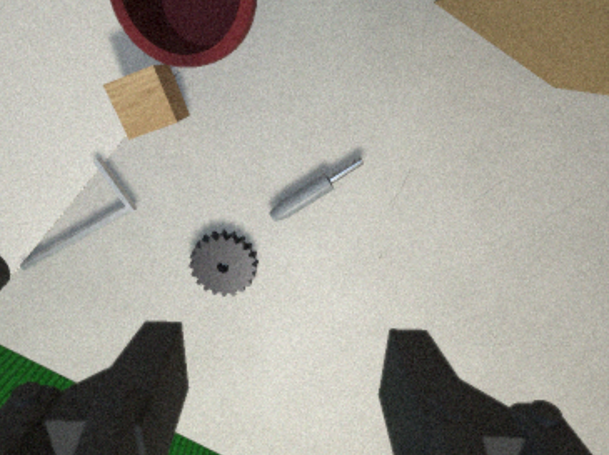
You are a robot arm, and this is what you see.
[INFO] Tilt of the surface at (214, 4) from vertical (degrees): 90
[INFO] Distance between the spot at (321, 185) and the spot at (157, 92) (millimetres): 81
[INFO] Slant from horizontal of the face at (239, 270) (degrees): 0
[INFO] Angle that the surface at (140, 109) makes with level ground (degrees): 0
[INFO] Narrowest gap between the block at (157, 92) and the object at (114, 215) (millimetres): 26
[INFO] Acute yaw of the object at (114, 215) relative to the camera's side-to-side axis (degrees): 27
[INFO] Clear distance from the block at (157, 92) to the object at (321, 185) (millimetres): 57
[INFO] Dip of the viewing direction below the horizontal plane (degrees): 68
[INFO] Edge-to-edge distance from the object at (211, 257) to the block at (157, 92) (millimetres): 57
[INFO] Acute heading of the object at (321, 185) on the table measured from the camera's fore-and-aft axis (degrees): 58
